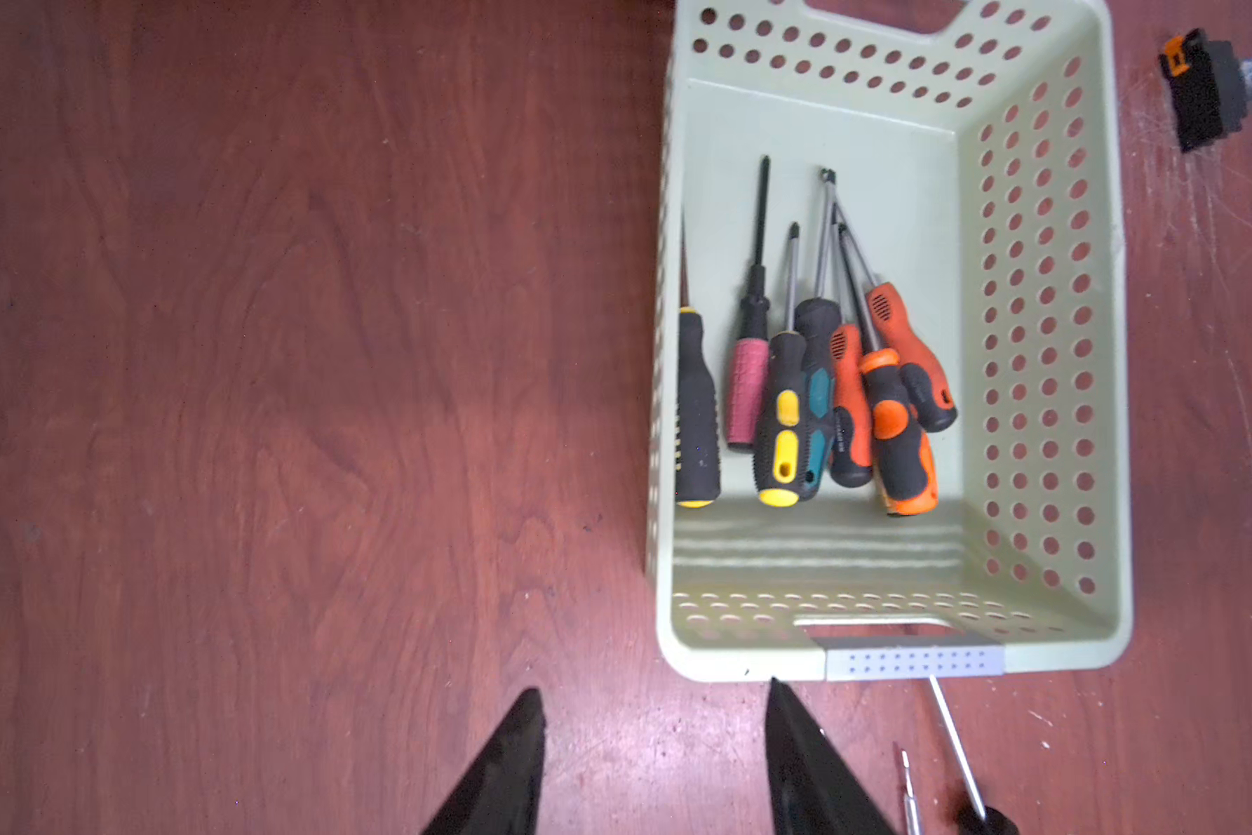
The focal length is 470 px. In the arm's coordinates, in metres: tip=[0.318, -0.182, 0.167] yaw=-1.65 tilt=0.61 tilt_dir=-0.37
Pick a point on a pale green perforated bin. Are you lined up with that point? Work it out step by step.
Pale green perforated bin: pixel (961, 124)
Going straight down, the gripper lands at: (605, 565)
Gap right in the picture ≈ 0.224 m
Gap up in the picture ≈ 0.250 m
Picture right, in the arm's axes = (cos(yaw), sin(yaw)) = (cos(-1.65), sin(-1.65)) = (-0.079, -0.997)
Picture up, in the arm's axes = (-sin(yaw), cos(yaw)) = (0.997, -0.079)
Move = gap right × picture right + gap up × picture up = 0.224 × (-0.079, -0.997) + 0.250 × (0.997, -0.079) = (0.232, -0.243) m
Goal = tip + move = (0.318, -0.182) + (0.232, -0.243) = (0.550, -0.425) m
Length of the move = √(0.232² + (-0.243)²) = 0.336 m
Lined up (within 0.02 m)? 0.336 ≥ 0.02, so no
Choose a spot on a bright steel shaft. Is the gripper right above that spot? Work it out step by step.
Bright steel shaft: pixel (975, 799)
Going straight down, the gripper lands at: (605, 565)
Gap right in the picture ≈ 0.204 m
Gap up in the picture ≈ -0.124 m
Picture right, in the arm's axes = (cos(yaw), sin(yaw)) = (cos(-1.65), sin(-1.65)) = (-0.079, -0.997)
Picture up, in the arm's axes = (-sin(yaw), cos(yaw)) = (0.997, -0.079)
Move = gap right × picture right + gap up × picture up = 0.204 × (-0.079, -0.997) + (-0.124) × (0.997, -0.079) = (-0.140, -0.194) m
Goal = tip + move = (0.318, -0.182) + (-0.140, -0.194) = (0.178, -0.376) m
Length of the move = √((-0.140)² + (-0.194)²) = 0.239 m
Lined up (within 0.02 m)? 0.239 ≥ 0.02, so no
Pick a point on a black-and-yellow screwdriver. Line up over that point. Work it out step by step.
Black-and-yellow screwdriver: pixel (779, 436)
Going straight down, the gripper lands at: (605, 565)
Gap right in the picture ≈ 0.077 m
Gap up in the picture ≈ 0.059 m
Picture right, in the arm's axes = (cos(yaw), sin(yaw)) = (cos(-1.65), sin(-1.65)) = (-0.079, -0.997)
Picture up, in the arm's axes = (-sin(yaw), cos(yaw)) = (0.997, -0.079)
Move = gap right × picture right + gap up × picture up = 0.077 × (-0.079, -0.997) + 0.059 × (0.997, -0.079) = (0.053, -0.081) m
Goal = tip + move = (0.318, -0.182) + (0.053, -0.081) = (0.371, -0.263) m
Length of the move = √(0.053² + (-0.081)²) = 0.097 m
Already lined up (within 0.02 m)? 0.097 ≥ 0.02, so no
